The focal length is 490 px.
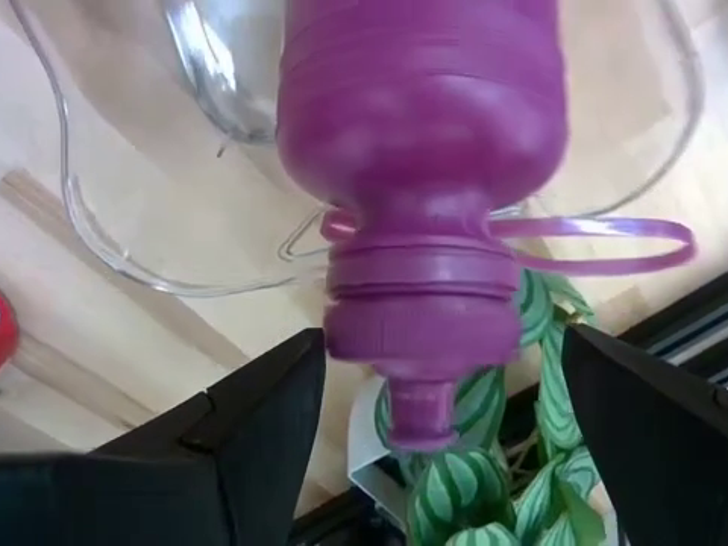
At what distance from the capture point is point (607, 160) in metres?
0.25

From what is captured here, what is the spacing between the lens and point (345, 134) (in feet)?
0.34

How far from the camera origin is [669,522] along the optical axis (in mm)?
68

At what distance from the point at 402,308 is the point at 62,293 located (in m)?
0.23

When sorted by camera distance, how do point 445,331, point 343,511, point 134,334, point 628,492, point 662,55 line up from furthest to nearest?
point 343,511 → point 134,334 → point 662,55 → point 445,331 → point 628,492

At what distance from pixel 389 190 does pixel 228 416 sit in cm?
5.8

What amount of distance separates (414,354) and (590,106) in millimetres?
194

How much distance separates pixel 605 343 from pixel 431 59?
0.07 m

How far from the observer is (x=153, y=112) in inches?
8.87

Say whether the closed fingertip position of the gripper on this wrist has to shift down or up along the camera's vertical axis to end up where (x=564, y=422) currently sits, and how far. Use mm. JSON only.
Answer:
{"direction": "down", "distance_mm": 50}

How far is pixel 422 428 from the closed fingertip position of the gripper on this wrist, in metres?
0.02

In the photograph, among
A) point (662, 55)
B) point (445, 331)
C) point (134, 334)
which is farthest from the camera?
point (134, 334)

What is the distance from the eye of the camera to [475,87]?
98 millimetres

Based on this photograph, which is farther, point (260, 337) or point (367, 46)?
point (260, 337)

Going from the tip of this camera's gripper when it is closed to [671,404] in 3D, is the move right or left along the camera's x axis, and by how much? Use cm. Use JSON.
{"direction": "right", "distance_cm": 2.3}

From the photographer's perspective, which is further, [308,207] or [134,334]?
[134,334]

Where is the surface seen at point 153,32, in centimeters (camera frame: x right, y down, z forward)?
(-8.5, -9.9, 20.9)

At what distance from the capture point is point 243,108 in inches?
8.86

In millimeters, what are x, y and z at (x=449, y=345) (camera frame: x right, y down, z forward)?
(17, 15, 99)

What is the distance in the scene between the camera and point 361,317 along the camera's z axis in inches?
4.03

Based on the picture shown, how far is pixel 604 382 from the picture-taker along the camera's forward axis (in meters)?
0.08

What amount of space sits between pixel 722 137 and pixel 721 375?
15.9 cm

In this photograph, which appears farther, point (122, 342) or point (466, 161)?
point (122, 342)

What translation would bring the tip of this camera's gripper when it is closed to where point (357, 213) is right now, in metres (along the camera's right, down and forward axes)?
(-0.021, -0.033, 0.007)

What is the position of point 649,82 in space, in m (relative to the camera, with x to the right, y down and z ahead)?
(0.139, -0.093, 0.228)

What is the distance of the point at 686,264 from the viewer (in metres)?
0.28

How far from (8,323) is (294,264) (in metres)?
0.15
